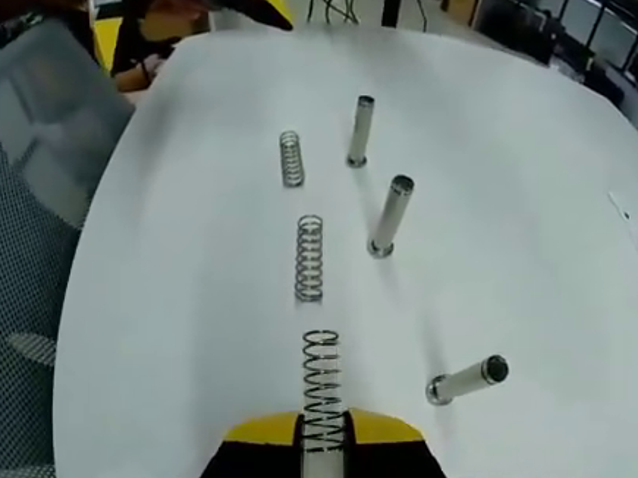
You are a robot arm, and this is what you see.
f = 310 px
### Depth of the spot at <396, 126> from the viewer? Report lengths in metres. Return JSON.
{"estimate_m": 0.280}

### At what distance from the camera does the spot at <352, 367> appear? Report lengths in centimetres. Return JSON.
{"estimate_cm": 15.0}

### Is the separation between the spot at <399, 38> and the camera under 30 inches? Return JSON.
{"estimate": true}

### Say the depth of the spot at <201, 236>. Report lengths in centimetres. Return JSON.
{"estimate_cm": 19.4}

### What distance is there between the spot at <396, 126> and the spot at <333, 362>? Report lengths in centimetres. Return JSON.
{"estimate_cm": 22.6}

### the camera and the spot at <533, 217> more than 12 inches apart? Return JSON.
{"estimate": false}

